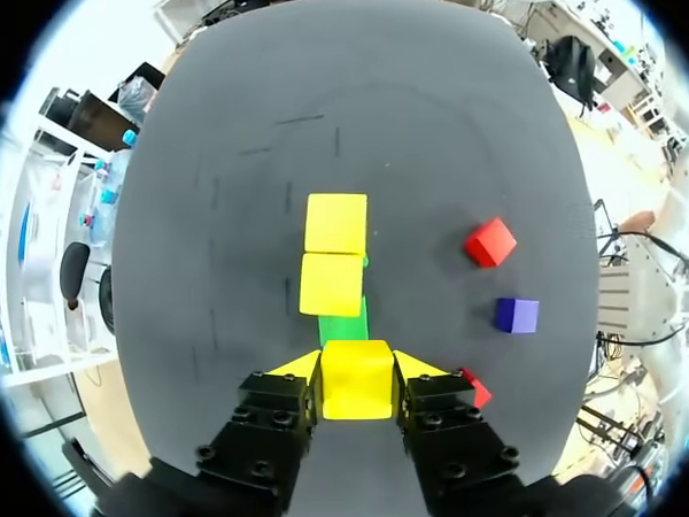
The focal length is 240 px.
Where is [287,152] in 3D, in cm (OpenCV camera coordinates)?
(-5.8, -10.7, 22.2)

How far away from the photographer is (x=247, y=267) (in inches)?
8.44

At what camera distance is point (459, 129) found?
0.211 metres

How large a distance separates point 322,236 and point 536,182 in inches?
9.92

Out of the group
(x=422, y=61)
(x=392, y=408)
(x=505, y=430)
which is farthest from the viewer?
(x=422, y=61)

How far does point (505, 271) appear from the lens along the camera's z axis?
0.637 ft

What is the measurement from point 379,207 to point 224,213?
0.154 m

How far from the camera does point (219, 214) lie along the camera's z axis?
0.222 metres

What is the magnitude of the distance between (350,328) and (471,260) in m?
0.131

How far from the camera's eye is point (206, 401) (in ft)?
0.673

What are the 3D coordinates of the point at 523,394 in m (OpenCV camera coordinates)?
(0.193, 0.149, 0.178)

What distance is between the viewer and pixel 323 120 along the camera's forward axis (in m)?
0.223

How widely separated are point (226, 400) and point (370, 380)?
0.203 meters

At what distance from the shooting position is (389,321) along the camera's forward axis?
20.0 cm

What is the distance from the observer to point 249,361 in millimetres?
206

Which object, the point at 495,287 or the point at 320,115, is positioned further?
the point at 320,115

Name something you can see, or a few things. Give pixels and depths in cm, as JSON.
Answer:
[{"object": "end green cube", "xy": [343, 323], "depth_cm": 14.3}, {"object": "held yellow cube", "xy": [356, 387], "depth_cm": 9.2}]

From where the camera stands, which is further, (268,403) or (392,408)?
(392,408)
